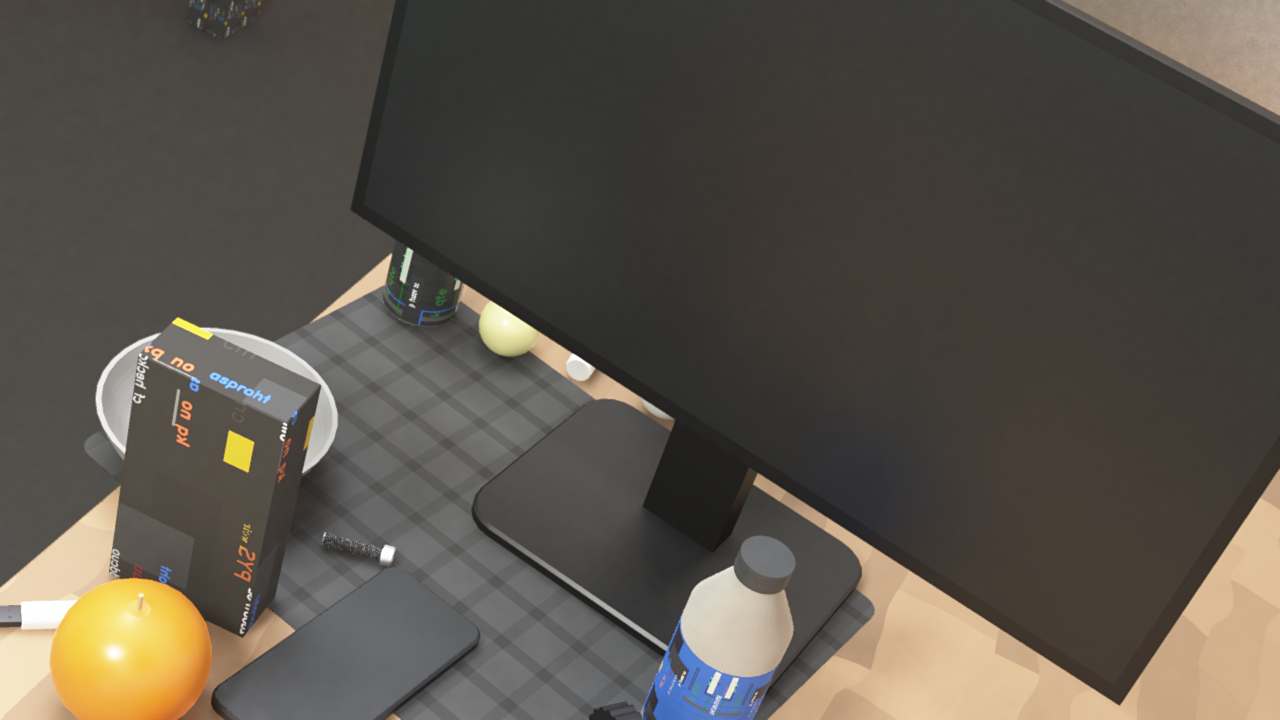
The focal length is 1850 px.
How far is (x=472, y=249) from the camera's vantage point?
115.6 centimetres

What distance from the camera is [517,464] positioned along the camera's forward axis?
1186mm

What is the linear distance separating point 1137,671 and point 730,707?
0.751 feet

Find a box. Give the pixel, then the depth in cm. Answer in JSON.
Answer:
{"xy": [211, 473], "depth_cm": 96.9}

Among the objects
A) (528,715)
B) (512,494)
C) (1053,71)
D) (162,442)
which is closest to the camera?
(1053,71)

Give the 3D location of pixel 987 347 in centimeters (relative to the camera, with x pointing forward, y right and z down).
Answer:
(98.8, 18.5, -0.7)

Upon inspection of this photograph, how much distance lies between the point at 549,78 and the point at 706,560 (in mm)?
319

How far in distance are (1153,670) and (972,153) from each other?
0.45 m

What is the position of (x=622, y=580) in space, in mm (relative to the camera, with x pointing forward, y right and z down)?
(1133, -11, 135)

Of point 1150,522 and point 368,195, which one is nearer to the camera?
point 1150,522

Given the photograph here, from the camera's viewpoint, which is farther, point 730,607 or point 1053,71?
point 730,607

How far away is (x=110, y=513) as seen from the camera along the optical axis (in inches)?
42.36

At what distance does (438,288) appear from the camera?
1.25 metres

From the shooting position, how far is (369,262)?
2.86 metres

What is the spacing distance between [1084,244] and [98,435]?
59.2cm

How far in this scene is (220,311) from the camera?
2681mm

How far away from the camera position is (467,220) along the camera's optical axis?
1148 mm

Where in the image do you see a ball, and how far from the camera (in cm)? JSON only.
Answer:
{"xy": [505, 332], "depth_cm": 125.3}

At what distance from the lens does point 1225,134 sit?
869 mm
